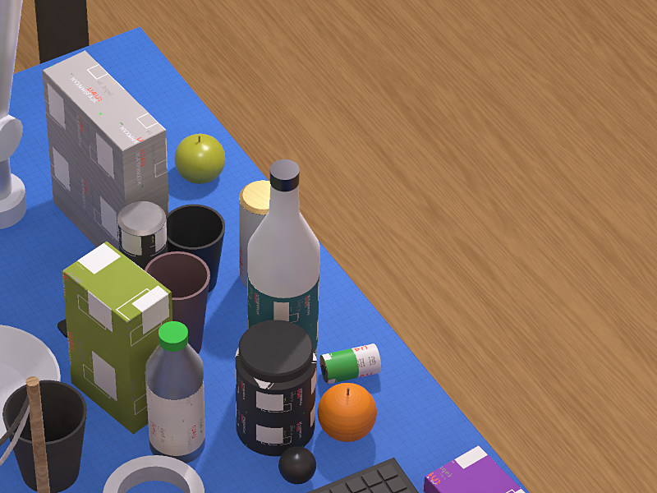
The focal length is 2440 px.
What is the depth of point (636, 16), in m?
4.443
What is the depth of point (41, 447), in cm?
235.2
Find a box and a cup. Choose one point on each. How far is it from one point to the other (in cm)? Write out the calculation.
Box: at (113, 330), depth ≈ 252.4 cm
Cup: at (197, 235), depth ≈ 276.5 cm
Gap in the image plane ≈ 12.4 cm
Depth gap = 276.5 - 252.4 = 24.1 cm
Total distance = √(gap in the image plane² + depth gap²) = √(12.4² + 24.1²) = 27.1 cm
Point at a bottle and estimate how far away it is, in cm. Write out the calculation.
Pixel: (175, 396)
Opposite edges: (147, 393), (203, 391)
Span in pixels = √((203 - 147)² + (393 - 391)²) = 56 px
Real span ≈ 5.8 cm
Depth = focal length · real span / span in pixels = 2440 · 5.8 / 56 = 252.7 cm
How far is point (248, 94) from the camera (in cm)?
427.8
